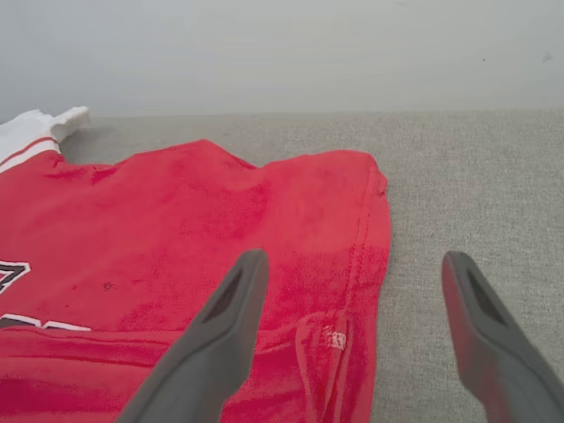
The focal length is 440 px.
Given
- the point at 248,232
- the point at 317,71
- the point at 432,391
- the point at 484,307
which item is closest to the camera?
the point at 484,307

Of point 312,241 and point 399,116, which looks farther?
point 399,116

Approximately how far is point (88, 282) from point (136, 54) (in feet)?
1.175

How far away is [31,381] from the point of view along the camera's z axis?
0.739 feet

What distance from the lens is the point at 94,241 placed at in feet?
0.969

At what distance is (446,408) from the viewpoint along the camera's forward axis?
0.599ft

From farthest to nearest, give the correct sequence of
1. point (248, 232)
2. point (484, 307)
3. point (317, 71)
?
point (317, 71) > point (248, 232) > point (484, 307)

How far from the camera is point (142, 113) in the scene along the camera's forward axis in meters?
0.610

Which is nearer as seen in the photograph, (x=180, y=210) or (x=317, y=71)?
(x=180, y=210)

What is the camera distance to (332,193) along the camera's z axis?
0.251 meters

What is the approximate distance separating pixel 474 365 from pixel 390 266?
15.4 cm

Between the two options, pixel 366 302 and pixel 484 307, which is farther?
pixel 366 302

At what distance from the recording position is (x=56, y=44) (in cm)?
56.1

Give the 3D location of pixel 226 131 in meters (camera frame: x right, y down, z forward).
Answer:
(-0.045, -0.066, 0.370)

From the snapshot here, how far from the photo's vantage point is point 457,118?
323 millimetres

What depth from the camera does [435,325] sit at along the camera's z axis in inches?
8.13

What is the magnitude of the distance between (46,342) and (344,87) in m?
0.385

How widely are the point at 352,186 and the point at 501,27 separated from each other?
0.952 ft

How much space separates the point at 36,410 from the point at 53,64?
1.609 ft

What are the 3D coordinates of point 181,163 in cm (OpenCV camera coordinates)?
(-6.5, -3.2, 30.1)

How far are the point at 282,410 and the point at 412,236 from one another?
11.4 centimetres

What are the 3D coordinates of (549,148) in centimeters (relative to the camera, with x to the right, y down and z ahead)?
(18.0, -4.2, 27.5)

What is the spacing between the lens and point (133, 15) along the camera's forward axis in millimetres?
506
